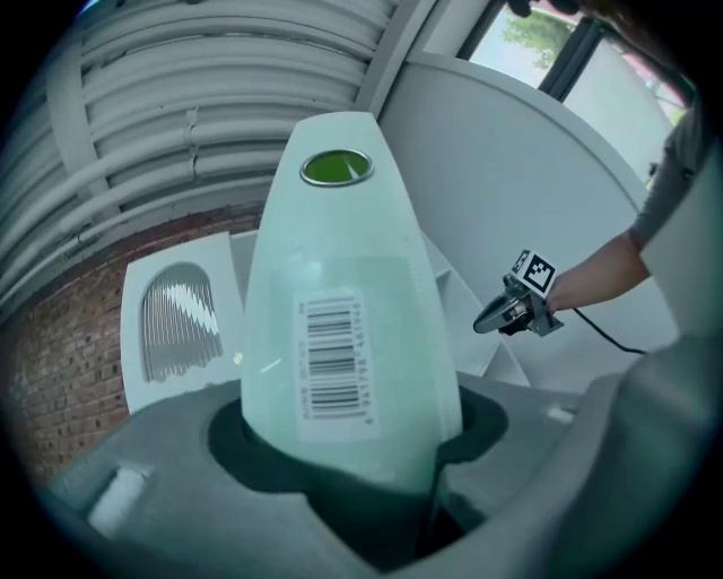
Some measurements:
> Distance, the barcode label located at (333, 363) to the point at (365, 338)? Give it in centimetres.
1.5cm
> For the barcode label located at (333, 363) and the point at (476, 200), which is farther from the camera?
Options: the barcode label located at (333, 363) | the point at (476, 200)
the point at (476, 200)
> How far are the point at (253, 304) and the point at (498, 221) from each other?
Options: 97.9cm | 69.8cm
97.9cm
> What distance is the point at (498, 221) from the camera at?
Options: 66.4cm | 31.8cm | 289.7cm | 138.7cm
66.4cm
> The point at (253, 304): less than 4cm from camera?
Options: No | Yes
No
> How far does the point at (270, 235) lie from the point of view of this shot?
Options: 16.7cm | 8.3cm
8.3cm
> how far away is the point at (365, 338) from the camera in this shot
Options: 6.4cm | 11.8cm
6.4cm
> What's the depth of the point at (280, 335) in this frame?
Options: 6.4cm | 12.1cm
6.4cm
